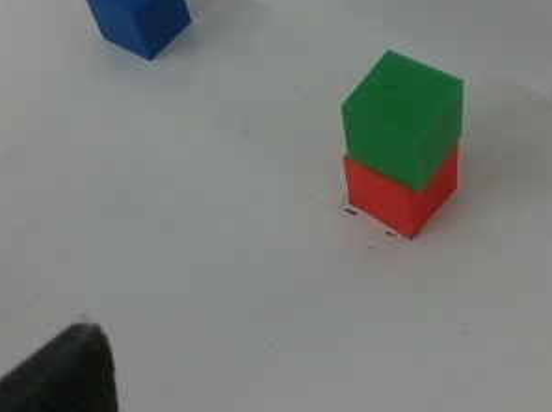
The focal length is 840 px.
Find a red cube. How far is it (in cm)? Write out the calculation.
Position in the image: (404, 206)
Endpoints: (351, 200), (455, 189)
Apparent size = √((455 - 351)² + (200 - 189)²) = 105 px
Actual size ≈ 6.5 cm
Depth = focal length · actual size / apparent size = 840 · 6.5 / 105 = 52.0 cm
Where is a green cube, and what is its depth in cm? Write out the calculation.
Position in the image: (404, 104)
Endpoints: (376, 171), (427, 66)
Apparent size = √((427 - 376)² + (171 - 66)²) = 117 px
Actual size ≈ 6.7 cm
Depth = focal length · actual size / apparent size = 840 · 6.7 / 117 = 48.1 cm
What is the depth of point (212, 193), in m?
0.56
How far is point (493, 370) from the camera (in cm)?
46.9
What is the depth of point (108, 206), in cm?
56.1
